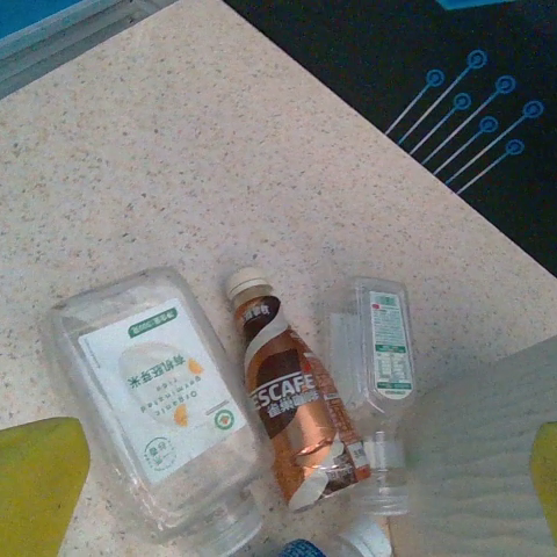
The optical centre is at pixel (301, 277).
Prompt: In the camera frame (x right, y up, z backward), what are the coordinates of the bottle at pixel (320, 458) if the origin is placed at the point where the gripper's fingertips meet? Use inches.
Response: (0.4, -2.8, -6.7)

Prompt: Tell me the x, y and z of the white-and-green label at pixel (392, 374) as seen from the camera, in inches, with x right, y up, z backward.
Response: (2.5, -2.6, -12.3)

